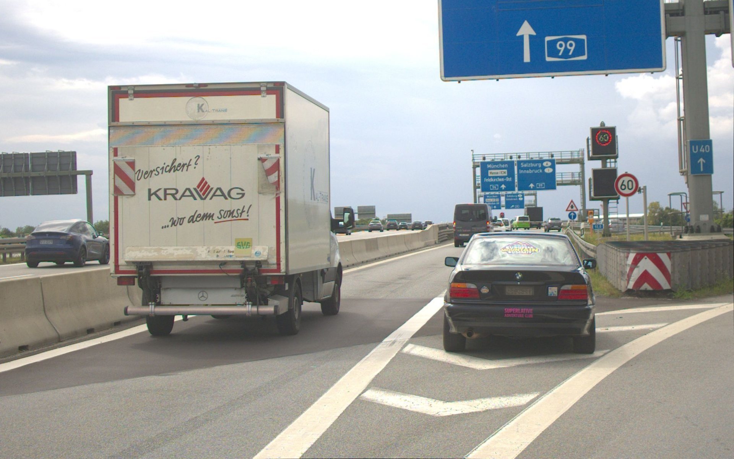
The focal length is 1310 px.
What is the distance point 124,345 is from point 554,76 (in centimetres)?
2006

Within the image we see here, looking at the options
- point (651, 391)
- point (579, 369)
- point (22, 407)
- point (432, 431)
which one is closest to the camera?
point (432, 431)

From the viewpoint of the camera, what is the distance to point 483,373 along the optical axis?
1290cm

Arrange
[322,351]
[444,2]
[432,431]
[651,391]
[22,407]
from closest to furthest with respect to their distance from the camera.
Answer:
[432,431] < [22,407] < [651,391] < [322,351] < [444,2]

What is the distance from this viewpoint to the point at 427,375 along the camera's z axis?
12632 millimetres

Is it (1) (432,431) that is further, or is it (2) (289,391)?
(2) (289,391)

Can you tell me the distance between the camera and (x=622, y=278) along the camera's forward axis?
26.8m

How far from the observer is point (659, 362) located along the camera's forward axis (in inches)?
542

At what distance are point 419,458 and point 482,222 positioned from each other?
60.5 metres

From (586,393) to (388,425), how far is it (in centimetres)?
239

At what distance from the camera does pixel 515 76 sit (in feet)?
111

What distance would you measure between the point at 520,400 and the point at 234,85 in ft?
18.9

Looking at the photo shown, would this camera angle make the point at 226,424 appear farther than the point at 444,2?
No

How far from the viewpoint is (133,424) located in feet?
31.8

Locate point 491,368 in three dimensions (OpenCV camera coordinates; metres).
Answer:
(1.28, 1.44, 13.24)

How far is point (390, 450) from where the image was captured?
8.66 metres

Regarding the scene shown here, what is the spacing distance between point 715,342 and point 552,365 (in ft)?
11.1

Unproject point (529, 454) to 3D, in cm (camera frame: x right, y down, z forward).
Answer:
(107, 147, 846)

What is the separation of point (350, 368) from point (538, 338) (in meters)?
2.01

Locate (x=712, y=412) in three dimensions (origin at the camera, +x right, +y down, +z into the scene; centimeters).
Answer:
(272, 146, 1026)

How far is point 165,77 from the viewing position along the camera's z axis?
49.3 feet

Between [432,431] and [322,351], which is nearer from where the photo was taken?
[432,431]

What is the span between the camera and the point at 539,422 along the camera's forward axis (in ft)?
31.9
